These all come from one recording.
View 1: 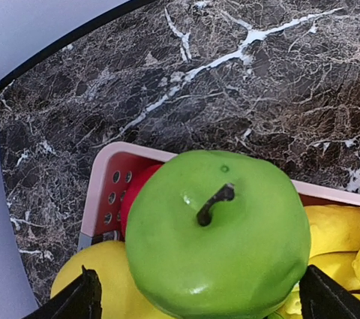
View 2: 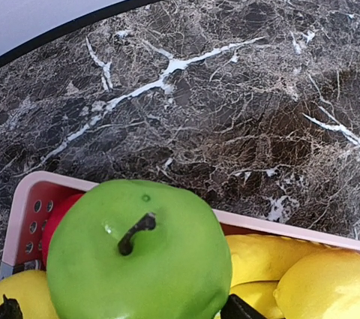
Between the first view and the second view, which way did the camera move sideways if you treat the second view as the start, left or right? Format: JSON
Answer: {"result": "left"}
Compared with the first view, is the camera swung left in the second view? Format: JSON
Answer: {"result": "no"}
